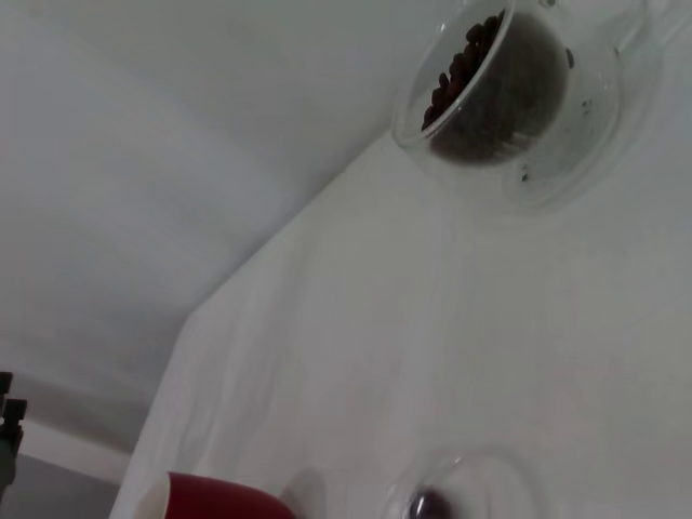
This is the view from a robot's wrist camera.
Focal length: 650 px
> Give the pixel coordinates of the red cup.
<217, 501>
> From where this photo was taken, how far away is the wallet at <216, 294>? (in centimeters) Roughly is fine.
I'd need a view that shows the wallet, and this one doesn't.
